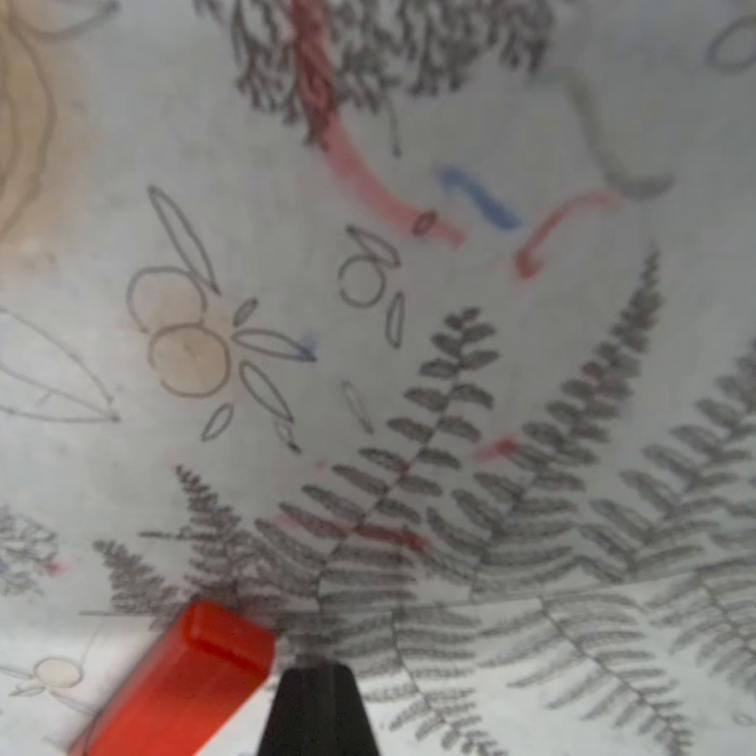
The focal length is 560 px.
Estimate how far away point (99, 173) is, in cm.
6.3
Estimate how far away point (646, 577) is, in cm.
9.1
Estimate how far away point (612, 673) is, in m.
0.101
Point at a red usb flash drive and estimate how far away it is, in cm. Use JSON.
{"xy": [203, 666], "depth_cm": 9.1}
